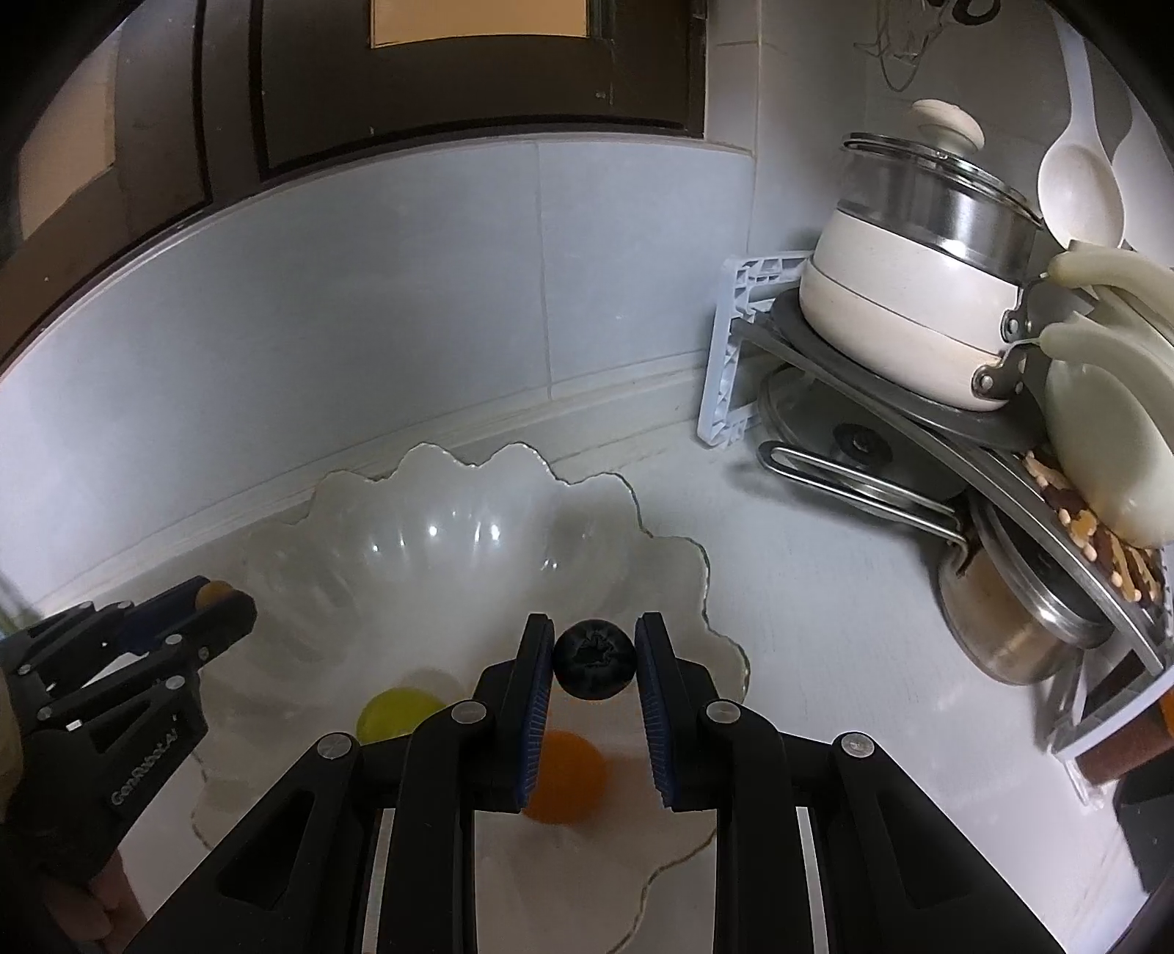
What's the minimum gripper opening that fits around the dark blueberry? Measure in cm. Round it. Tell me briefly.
Somewhere near 2cm.
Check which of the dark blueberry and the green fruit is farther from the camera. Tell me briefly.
The farther one is the green fruit.
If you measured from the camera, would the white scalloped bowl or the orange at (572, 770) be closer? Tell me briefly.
That's the orange.
